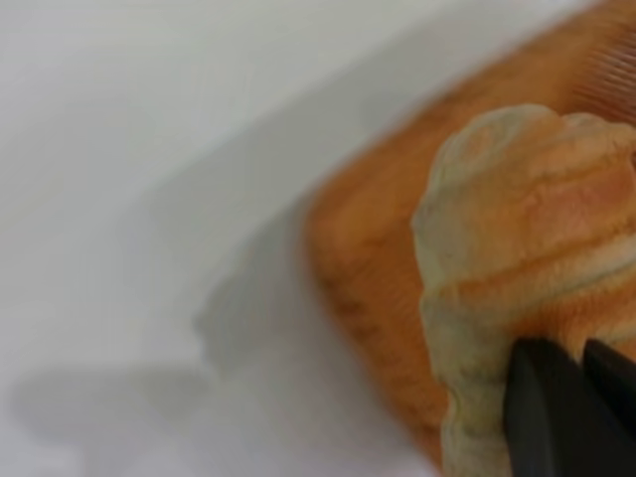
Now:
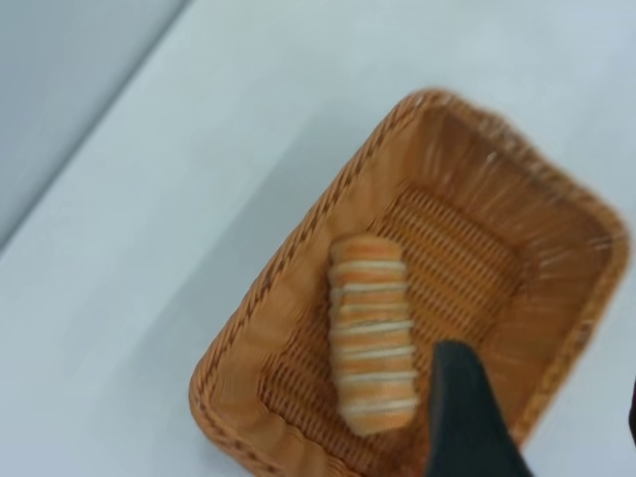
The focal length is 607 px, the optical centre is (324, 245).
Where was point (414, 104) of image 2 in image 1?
out of view
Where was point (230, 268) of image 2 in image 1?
[310, 112]
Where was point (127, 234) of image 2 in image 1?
[188, 22]
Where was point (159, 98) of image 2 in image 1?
out of view
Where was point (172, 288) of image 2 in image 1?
[230, 110]
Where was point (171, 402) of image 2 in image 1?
[193, 254]
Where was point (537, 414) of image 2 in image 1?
out of view
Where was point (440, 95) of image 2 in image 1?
out of view
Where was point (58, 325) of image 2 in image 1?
[59, 103]
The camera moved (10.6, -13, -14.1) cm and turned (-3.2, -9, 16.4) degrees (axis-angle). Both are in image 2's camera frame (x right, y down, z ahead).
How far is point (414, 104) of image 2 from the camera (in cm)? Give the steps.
Same point in image 1: out of view, so can't triangulate
Depth by eye ~ 46.0 cm
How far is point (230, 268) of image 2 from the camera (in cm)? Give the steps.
Same point in image 1: (310, 112)
Lens distortion: small
With the camera's turn undone = (310, 112) rotated by (3.2, 9, -16.4) degrees = (362, 72)
Shift in y = 72 - 268 = -196 px
Pixels from centre = 72 - 245 = -173 px
Depth = (focal length * move down - pixels from centre * move ahead) / shift = (607 * (-13) - (-173) * (-14.1)) / (-196) = (-7891 - 2439.3) / (-196) = -10330.3 / (-196) = 52.7 cm
